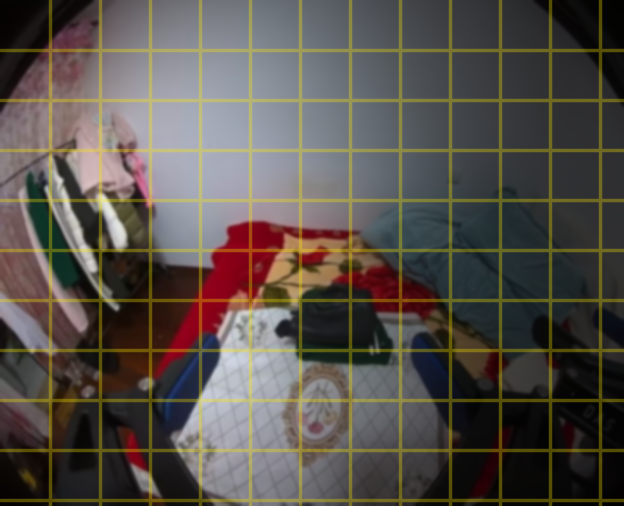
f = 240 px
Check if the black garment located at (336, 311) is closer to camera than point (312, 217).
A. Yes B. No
A
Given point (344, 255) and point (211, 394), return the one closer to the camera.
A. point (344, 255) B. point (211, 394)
B
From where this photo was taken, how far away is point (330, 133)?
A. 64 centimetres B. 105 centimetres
B
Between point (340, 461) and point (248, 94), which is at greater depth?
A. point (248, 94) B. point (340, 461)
A
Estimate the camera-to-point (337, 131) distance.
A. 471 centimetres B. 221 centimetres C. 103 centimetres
C
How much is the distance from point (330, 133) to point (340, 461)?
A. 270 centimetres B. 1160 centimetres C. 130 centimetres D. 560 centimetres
C
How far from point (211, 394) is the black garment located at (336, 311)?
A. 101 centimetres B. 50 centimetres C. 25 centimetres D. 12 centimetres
B
